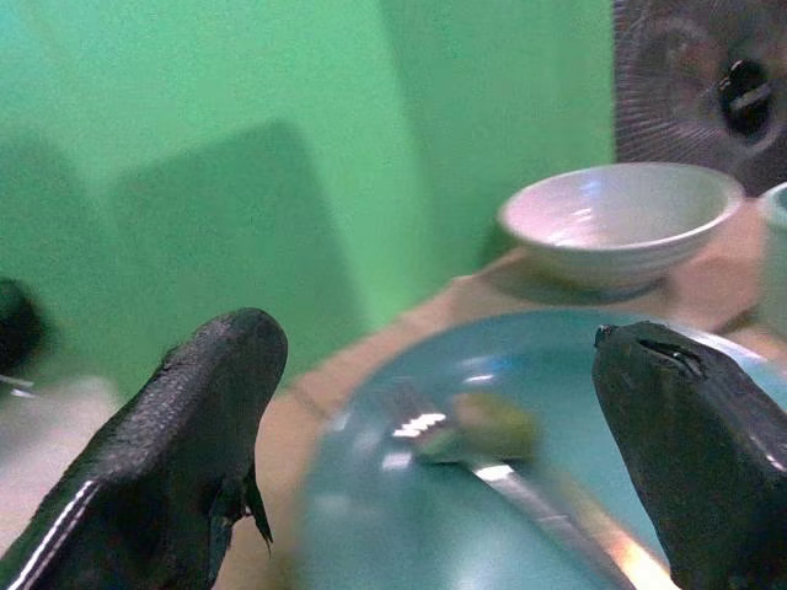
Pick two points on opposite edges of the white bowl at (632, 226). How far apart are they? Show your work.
Actual size ≈ 14.8 cm
Edges: (503, 226), (718, 226)
Apparent size = 718 - 503 = 215 px
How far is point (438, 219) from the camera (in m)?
0.39
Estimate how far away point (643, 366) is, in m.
0.08
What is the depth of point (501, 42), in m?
0.38
